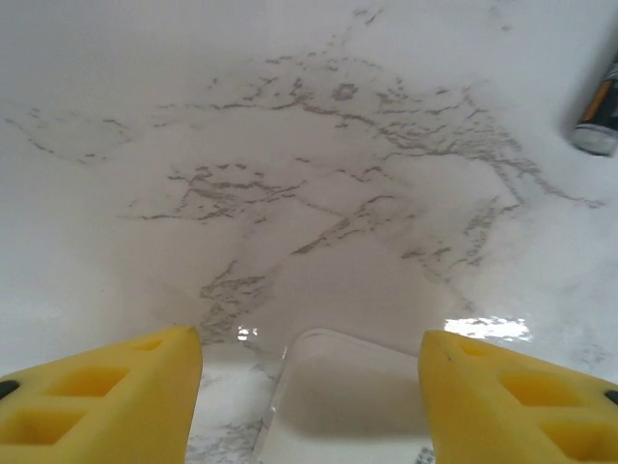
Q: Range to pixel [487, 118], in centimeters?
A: 9.1 centimetres
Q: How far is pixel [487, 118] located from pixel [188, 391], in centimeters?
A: 9.6 centimetres
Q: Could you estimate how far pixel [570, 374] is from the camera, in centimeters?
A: 6.9 centimetres
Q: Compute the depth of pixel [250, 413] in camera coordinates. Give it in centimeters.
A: 11.0 centimetres
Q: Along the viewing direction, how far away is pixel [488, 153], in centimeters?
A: 9.3 centimetres
